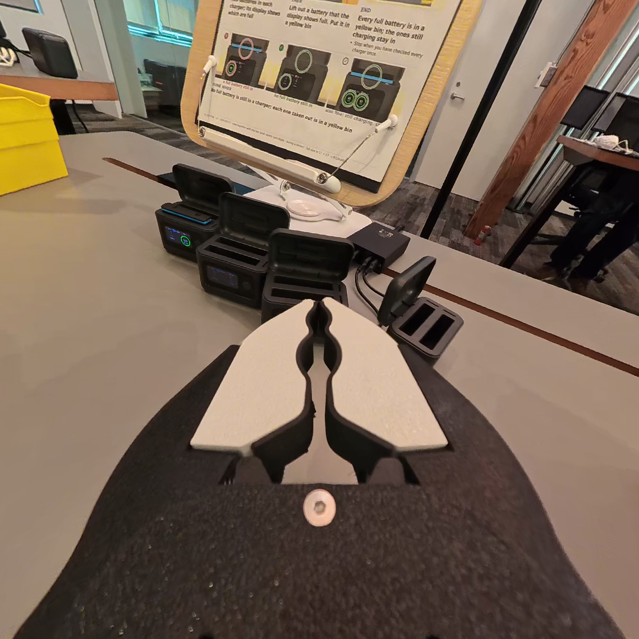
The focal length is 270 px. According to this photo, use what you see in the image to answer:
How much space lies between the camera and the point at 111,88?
60.1cm

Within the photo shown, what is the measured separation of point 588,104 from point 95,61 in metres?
5.165

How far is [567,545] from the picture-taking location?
174 millimetres

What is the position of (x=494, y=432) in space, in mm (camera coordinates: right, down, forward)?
(43, 28, 66)

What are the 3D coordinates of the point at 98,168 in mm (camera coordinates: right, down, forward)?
(-390, -267, 473)

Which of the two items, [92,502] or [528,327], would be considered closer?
[92,502]

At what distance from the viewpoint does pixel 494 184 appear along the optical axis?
2.111 meters

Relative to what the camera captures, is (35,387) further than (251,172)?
No

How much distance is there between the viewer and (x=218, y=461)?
0.061m

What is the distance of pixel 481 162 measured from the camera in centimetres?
310.0

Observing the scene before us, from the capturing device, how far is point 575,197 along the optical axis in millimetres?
2009

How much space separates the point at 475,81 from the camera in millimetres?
2802

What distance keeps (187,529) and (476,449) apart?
0.062 m

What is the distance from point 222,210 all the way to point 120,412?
0.207 meters

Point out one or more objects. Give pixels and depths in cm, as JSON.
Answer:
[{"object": "black power hub", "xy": [378, 242], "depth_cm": 39.4}, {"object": "white stand", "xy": [273, 157], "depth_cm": 31.7}, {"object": "blue-edged battery", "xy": [188, 214], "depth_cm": 29.6}]

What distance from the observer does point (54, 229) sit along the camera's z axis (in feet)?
1.060

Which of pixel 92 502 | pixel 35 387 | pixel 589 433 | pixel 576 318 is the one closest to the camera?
pixel 92 502

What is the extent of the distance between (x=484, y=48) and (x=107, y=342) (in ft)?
13.268
